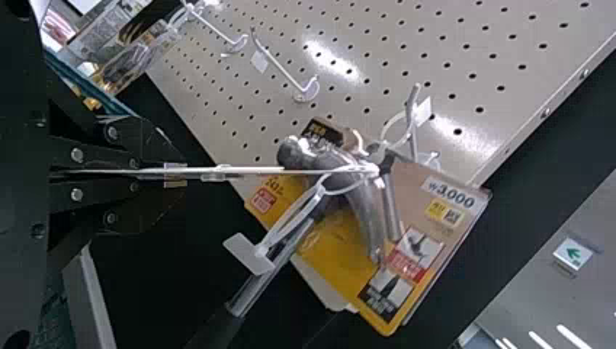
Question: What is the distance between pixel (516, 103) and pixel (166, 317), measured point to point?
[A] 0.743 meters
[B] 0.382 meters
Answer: [B] 0.382 meters

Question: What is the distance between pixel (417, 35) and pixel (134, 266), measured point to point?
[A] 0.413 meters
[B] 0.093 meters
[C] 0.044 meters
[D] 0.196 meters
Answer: [A] 0.413 meters

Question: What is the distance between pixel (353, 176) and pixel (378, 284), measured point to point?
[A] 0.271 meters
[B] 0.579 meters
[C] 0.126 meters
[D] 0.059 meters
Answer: [D] 0.059 meters

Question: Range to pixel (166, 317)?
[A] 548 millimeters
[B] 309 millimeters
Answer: [B] 309 millimeters

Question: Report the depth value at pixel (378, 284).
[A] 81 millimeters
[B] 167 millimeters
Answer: [B] 167 millimeters

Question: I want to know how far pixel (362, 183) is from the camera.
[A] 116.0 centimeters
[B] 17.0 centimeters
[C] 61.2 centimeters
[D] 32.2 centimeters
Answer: [B] 17.0 centimeters

